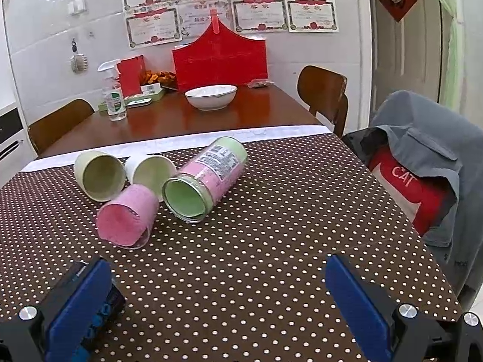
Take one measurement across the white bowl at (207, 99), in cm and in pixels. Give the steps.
Actual span ~ 15.0 cm
Edges: (188, 100), (235, 94)
Span in pixels = sqrt((235 - 188)**2 + (100 - 94)**2) = 47 px
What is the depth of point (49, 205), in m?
0.436
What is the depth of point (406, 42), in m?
1.513
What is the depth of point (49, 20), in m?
1.083
